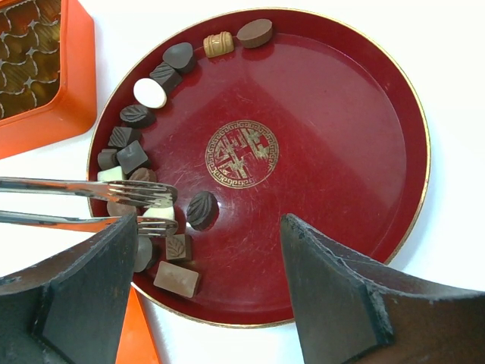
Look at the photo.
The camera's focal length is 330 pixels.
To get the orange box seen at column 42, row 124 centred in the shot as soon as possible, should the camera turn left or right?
left
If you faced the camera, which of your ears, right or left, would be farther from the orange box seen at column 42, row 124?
left
